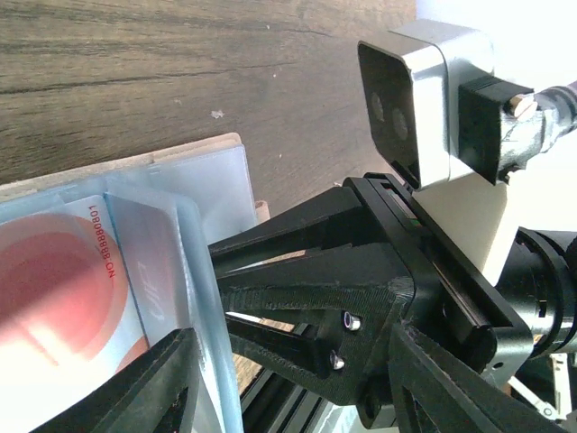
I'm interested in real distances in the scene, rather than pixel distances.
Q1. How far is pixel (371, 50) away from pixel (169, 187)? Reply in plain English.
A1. The distance separating pixel (371, 50) and pixel (169, 187) is roughly 3.7 inches.

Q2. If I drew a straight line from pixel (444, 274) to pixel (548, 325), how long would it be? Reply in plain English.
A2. Pixel (444, 274) and pixel (548, 325) are 2.2 inches apart.

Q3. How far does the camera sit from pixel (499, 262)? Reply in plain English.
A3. From where the picture was taken, pixel (499, 262) is about 4.4 inches away.

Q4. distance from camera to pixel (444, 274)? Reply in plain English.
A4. In this image, the depth of pixel (444, 274) is roughly 4.5 inches.

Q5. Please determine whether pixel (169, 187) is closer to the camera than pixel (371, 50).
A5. no

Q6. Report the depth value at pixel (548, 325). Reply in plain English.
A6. The distance between the camera and pixel (548, 325) comes out to 5.2 inches.

